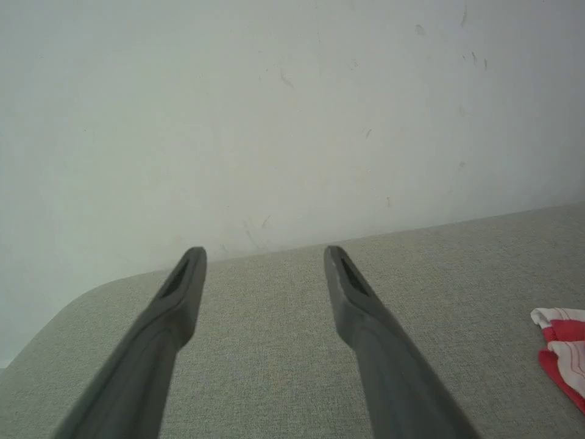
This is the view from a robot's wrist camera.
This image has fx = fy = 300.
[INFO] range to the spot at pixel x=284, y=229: 22.0 inches
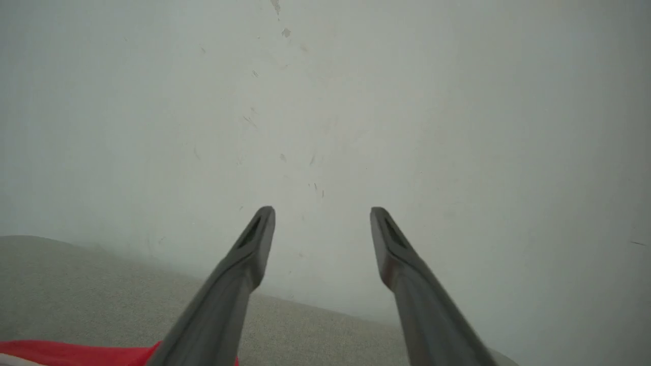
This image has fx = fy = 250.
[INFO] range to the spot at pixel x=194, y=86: 20.0 inches
